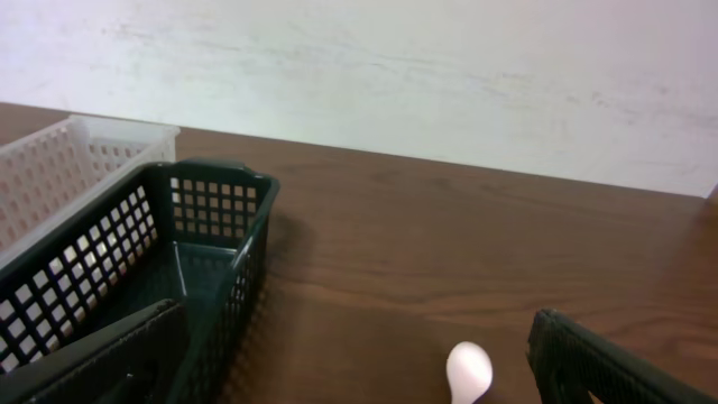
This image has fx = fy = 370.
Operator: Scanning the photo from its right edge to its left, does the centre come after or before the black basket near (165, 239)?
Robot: Before.
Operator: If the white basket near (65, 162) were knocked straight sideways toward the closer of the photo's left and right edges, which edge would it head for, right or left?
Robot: Left.
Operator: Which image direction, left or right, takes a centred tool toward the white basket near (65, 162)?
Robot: Left.
